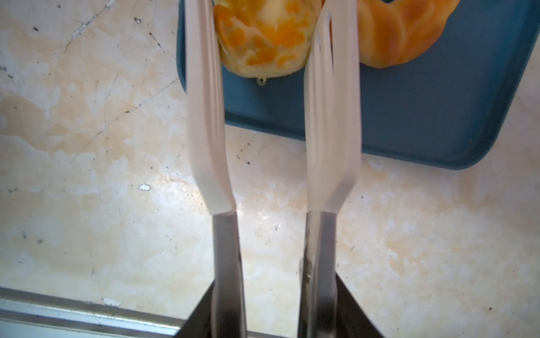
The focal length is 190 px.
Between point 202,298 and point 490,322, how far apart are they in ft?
1.250

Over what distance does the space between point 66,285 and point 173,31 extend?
203 millimetres

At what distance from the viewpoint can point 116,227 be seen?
0.149 meters

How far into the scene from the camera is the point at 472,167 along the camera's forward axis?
18.9cm

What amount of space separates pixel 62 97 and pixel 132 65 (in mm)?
50

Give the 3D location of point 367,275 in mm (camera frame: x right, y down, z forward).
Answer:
(98, 108, 197)

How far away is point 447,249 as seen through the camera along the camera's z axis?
0.679ft

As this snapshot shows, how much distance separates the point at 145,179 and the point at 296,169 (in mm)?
119

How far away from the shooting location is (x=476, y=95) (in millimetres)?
166

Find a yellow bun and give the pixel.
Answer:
[263,38]

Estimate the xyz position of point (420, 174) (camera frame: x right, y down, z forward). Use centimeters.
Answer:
(14.0, 0.8, 18.1)

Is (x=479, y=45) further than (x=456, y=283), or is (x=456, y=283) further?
(x=456, y=283)

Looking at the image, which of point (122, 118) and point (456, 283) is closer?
point (122, 118)

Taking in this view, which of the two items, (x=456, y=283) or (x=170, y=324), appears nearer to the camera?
(x=170, y=324)

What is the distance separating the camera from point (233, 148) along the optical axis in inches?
5.88

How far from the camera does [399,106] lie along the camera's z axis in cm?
15.8

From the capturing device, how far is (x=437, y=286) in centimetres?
21.6

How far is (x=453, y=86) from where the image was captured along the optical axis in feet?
0.529
